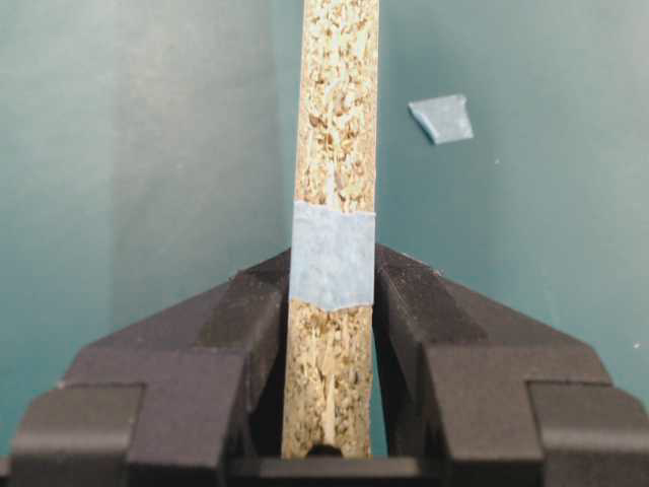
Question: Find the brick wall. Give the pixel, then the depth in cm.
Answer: Not in this picture.

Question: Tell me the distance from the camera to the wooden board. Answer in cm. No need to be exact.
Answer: 12

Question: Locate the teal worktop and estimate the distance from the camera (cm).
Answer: [132, 132], 22 cm

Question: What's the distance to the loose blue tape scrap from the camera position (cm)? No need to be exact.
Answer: 22

